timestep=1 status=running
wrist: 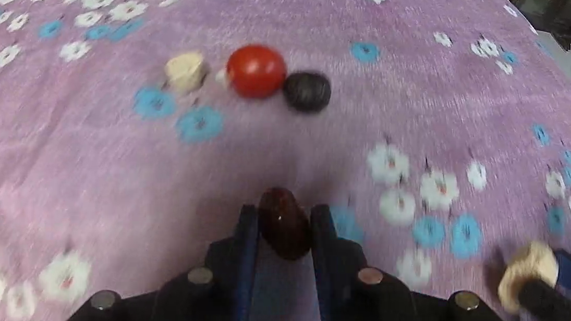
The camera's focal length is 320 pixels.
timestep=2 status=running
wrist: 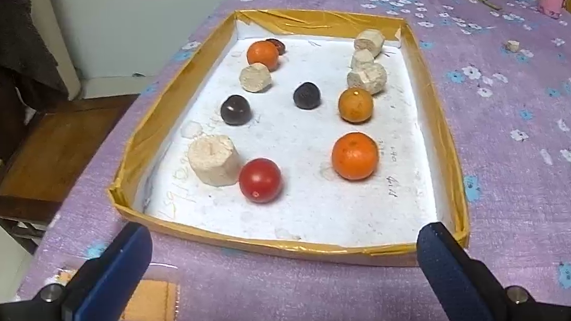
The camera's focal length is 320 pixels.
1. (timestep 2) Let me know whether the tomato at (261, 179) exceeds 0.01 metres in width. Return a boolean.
True
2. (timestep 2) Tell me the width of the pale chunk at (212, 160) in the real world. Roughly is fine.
0.03 metres
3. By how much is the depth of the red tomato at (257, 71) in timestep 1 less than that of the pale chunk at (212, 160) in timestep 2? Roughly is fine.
0.06 metres
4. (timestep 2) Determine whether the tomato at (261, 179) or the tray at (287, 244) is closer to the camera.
The tray
